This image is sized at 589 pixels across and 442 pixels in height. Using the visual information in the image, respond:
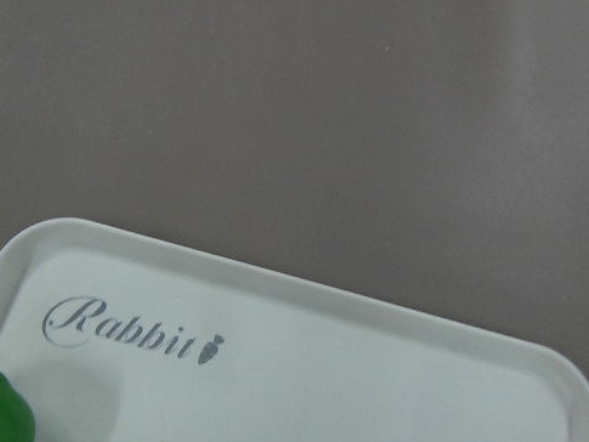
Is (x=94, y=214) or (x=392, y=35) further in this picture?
(x=392, y=35)

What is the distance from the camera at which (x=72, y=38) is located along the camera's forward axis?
34.0cm

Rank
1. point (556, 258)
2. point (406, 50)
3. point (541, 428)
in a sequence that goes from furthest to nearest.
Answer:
point (406, 50)
point (556, 258)
point (541, 428)

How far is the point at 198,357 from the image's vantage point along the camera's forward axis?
0.275 m

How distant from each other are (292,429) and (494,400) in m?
0.104

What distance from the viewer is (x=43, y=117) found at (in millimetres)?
317

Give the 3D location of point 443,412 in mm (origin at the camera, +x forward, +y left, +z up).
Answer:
(279, -74, -95)

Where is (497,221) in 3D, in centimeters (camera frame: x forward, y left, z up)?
(32.6, -11.6, 0.0)

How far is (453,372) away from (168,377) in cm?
14.4

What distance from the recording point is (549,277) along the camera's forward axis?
31.6 centimetres

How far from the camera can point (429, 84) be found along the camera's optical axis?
35.9cm

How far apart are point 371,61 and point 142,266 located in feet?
0.623

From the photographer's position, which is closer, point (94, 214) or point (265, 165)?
point (94, 214)

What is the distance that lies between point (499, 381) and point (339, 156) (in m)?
0.150

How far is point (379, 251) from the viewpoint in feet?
1.015

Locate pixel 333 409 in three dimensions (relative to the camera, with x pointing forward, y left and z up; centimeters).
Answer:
(27.3, -1.9, -9.2)

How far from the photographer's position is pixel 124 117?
323mm

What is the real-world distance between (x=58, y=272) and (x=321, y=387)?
144 mm

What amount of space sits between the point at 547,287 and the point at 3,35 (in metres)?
0.344

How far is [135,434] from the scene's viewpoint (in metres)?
0.257

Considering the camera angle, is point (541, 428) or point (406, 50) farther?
point (406, 50)

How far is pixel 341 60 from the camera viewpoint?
14.08 inches

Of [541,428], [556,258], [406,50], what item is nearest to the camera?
[541,428]
